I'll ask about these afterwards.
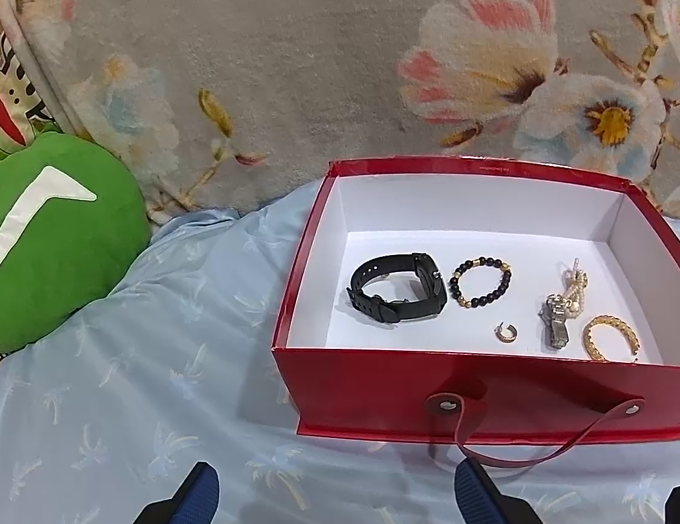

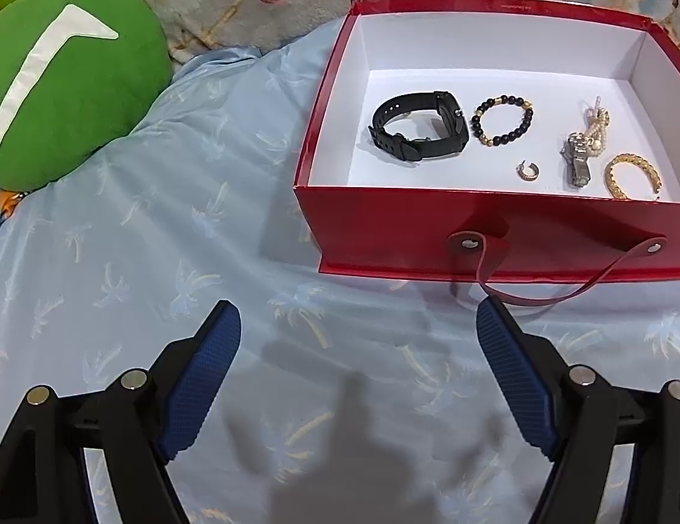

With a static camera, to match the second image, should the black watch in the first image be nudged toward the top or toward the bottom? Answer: toward the top
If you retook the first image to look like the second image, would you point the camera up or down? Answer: down
